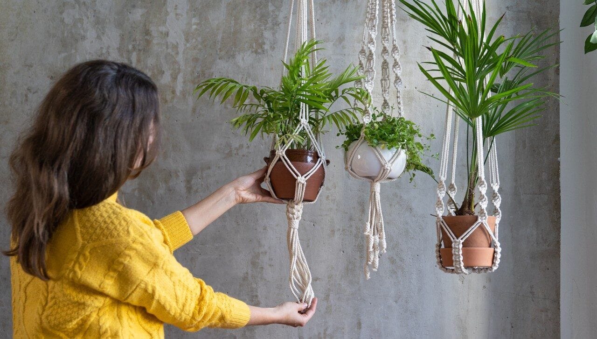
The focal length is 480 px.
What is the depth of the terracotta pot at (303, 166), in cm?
162.8
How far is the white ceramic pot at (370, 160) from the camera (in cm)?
163.7
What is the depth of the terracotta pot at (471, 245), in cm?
163.0
